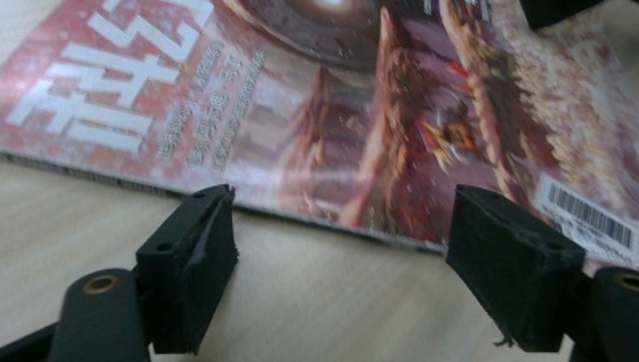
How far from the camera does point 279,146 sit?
122mm

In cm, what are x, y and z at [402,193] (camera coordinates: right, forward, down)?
(2.9, 12.0, 0.4)

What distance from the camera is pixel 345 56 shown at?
0.151 meters

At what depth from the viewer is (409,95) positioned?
0.480 feet

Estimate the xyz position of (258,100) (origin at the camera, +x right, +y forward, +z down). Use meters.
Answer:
(-0.023, 0.130, -0.030)

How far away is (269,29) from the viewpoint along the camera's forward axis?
0.496ft

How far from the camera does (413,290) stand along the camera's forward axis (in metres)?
0.105

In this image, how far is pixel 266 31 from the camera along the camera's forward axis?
0.150 meters

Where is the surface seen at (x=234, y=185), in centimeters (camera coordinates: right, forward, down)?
(-2.8, 11.3, 0.1)

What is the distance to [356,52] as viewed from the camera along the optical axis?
0.154 meters

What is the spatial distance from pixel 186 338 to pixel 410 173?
3.54 inches

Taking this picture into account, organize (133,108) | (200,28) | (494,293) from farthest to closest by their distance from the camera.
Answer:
(200,28) > (133,108) > (494,293)

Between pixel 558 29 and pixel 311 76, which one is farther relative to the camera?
pixel 558 29

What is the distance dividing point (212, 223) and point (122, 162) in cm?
5.8

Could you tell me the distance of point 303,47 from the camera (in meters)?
0.149

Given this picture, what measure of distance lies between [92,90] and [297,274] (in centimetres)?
9.9

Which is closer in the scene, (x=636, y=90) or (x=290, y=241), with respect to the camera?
(x=290, y=241)

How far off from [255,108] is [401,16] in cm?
9.8

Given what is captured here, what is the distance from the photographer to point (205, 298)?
7.1cm

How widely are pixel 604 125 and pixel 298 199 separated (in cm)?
15.2

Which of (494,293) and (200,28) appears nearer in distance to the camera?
(494,293)

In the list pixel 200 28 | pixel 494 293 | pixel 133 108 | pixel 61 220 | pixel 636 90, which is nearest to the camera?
pixel 494 293
